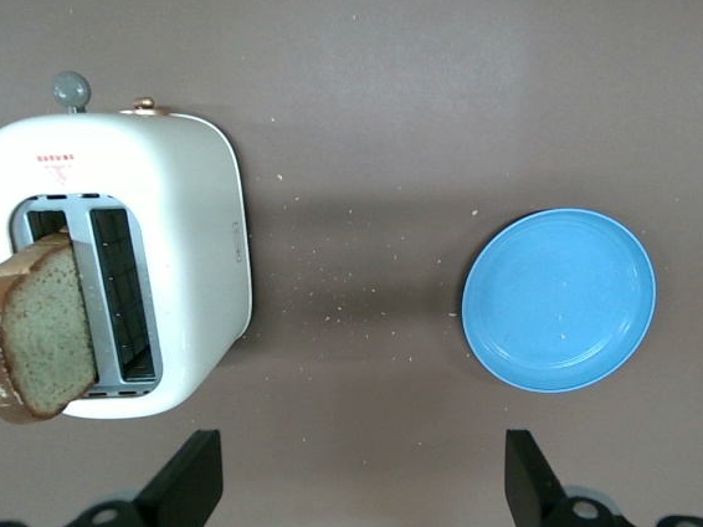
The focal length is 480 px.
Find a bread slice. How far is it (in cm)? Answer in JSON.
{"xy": [44, 346], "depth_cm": 29.9}
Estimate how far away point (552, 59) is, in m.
0.451
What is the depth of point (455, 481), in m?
0.569
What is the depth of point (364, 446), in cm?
55.4
